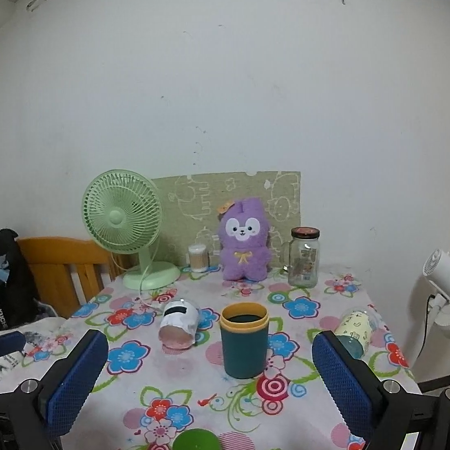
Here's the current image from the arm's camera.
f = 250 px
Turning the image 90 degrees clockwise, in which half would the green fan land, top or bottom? Top
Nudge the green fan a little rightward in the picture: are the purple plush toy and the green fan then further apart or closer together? Closer together
